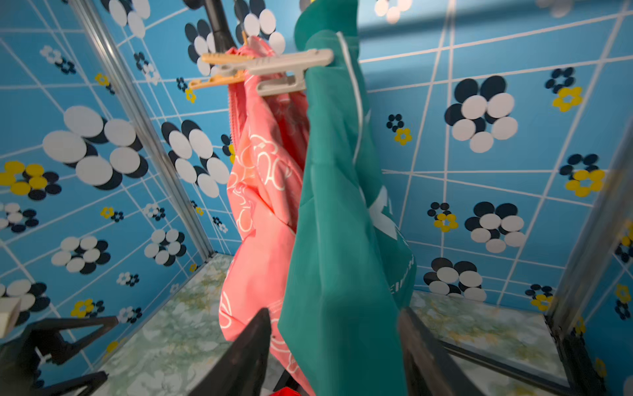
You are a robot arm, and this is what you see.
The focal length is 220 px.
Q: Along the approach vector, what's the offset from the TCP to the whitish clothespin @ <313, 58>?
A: Roughly 6.1 in.
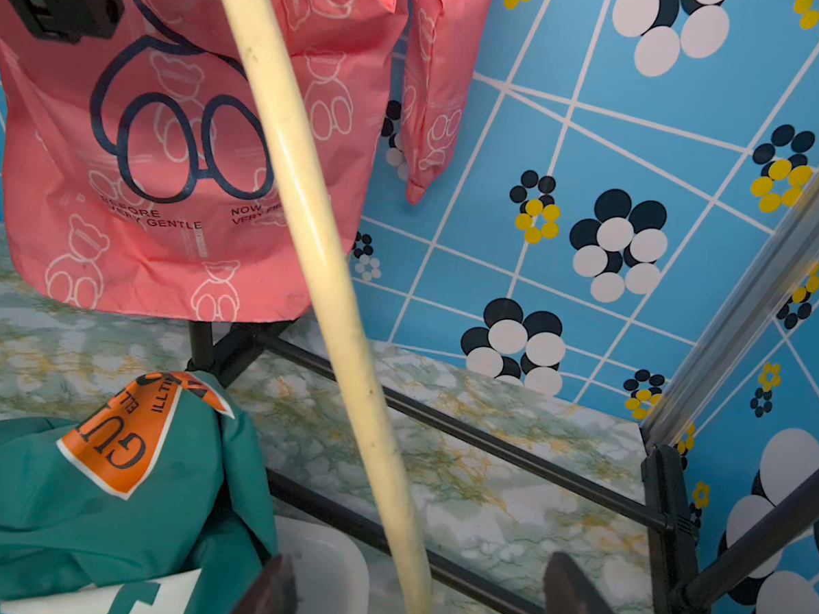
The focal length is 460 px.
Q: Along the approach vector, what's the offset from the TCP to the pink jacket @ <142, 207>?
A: Roughly 9.5 in.
